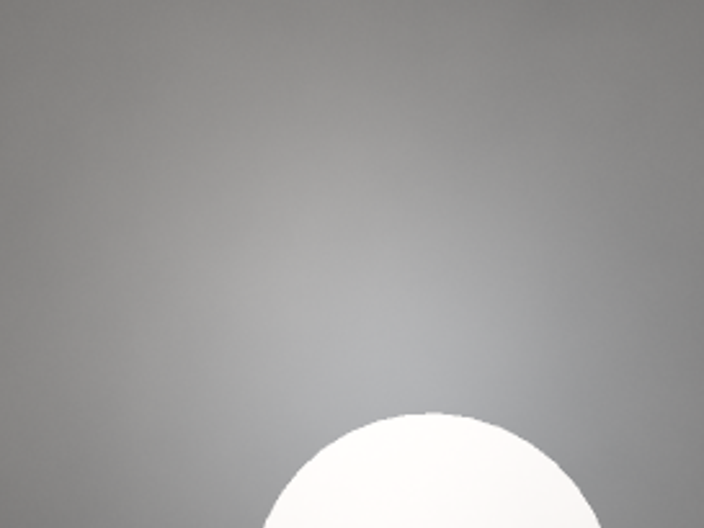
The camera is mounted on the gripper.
Find the depth of the surface at (635, 397). [mm] 163 mm
Would the surface at (81, 302) be more than 300 mm from the camera in this shot? Write 1 for yes and 0 for no. 0
Which sits further from the lens, the surface at (455, 261) or the surface at (424, 433)? the surface at (455, 261)
Which one's nearer, the surface at (470, 338) or the surface at (393, 516)? the surface at (393, 516)
